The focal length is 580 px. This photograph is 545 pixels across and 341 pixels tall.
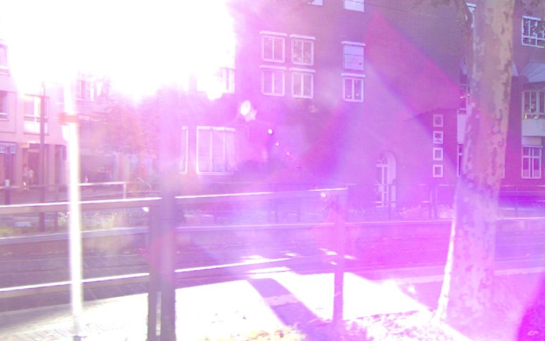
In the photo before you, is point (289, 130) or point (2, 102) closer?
point (289, 130)

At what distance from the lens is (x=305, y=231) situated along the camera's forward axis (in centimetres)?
1395

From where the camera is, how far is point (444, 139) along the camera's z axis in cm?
3614

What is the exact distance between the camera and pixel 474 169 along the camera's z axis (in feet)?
15.5

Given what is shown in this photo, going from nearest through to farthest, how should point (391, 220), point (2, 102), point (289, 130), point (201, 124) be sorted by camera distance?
point (391, 220), point (201, 124), point (289, 130), point (2, 102)

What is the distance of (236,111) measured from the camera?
3101 centimetres

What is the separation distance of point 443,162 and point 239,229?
25.7 meters

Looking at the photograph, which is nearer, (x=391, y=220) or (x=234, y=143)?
(x=391, y=220)

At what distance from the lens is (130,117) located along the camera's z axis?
48.5 m

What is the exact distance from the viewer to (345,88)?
37377mm

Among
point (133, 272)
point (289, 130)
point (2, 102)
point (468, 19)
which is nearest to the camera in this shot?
point (468, 19)

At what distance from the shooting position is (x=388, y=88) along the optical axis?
3465cm

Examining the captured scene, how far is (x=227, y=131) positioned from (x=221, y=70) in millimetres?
3051

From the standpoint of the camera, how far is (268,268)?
30.1 feet

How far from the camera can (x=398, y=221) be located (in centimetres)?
1504

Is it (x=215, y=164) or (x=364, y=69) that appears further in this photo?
(x=364, y=69)

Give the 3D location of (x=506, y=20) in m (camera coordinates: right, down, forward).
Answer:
(2.00, -1.22, 4.85)

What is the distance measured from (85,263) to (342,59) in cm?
2583

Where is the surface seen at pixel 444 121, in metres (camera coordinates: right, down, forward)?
(10.90, -2.95, 36.18)

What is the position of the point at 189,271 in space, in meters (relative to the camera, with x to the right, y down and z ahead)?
(-1.23, 1.45, 8.78)

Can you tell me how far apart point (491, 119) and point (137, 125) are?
148 feet

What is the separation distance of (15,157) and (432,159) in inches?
1024

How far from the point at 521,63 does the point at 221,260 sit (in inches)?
1362
